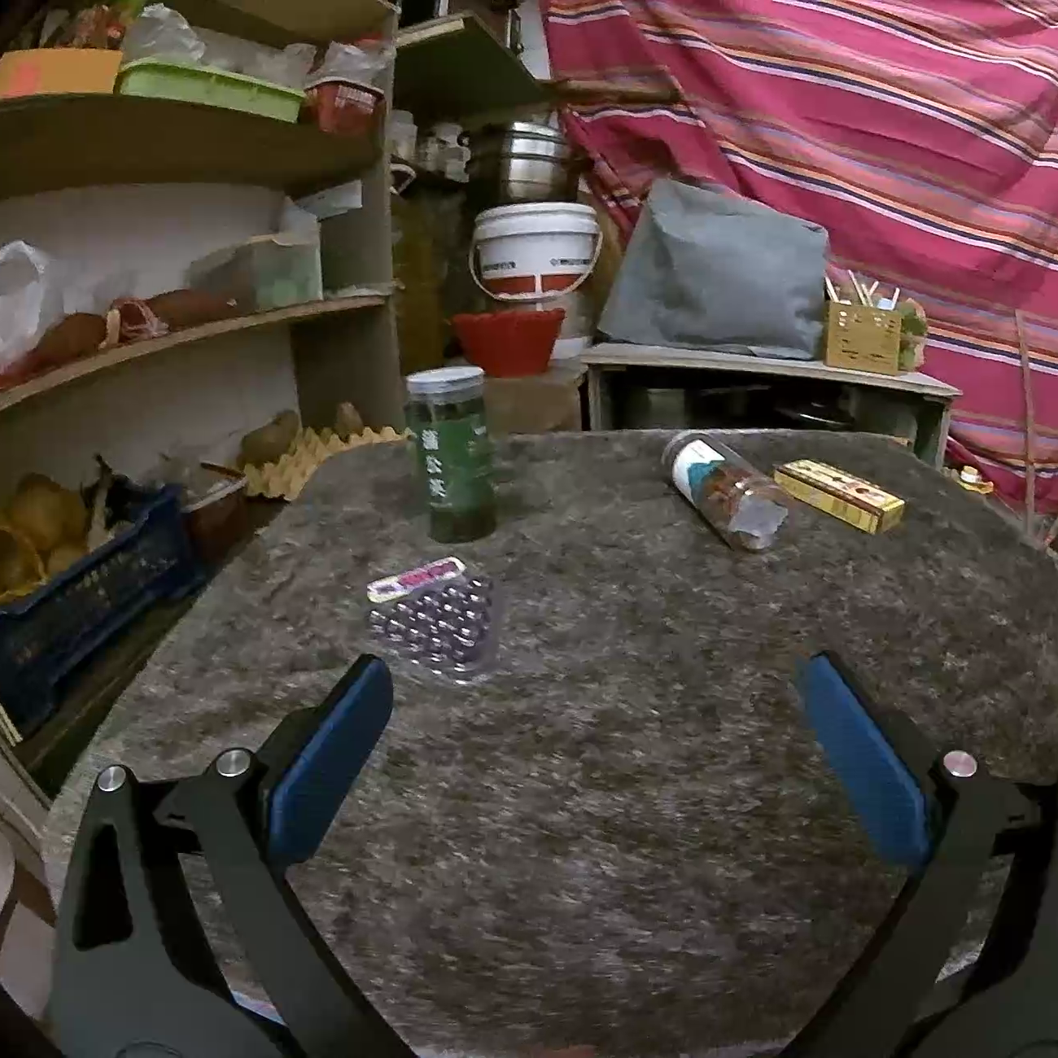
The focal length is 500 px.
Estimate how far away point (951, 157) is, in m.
0.843
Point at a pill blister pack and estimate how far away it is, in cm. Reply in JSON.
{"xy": [436, 618], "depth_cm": 28.1}
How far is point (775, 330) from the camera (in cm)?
92.1
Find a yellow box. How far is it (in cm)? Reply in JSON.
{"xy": [839, 495], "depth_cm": 40.2}
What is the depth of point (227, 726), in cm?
19.4
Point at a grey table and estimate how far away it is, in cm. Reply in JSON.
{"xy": [636, 814], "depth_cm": 17.4}
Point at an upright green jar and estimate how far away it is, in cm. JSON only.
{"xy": [449, 455], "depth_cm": 35.9}
